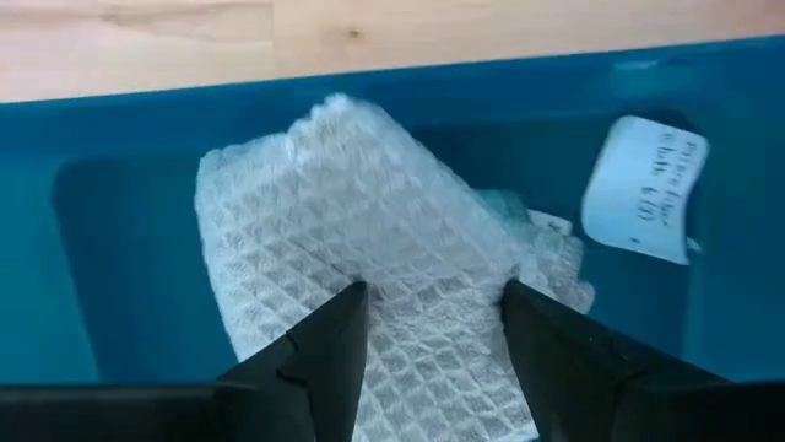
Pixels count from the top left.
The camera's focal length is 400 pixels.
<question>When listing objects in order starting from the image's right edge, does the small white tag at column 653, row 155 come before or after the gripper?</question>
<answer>before</answer>
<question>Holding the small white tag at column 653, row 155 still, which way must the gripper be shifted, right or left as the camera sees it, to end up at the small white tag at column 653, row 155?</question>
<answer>right</answer>
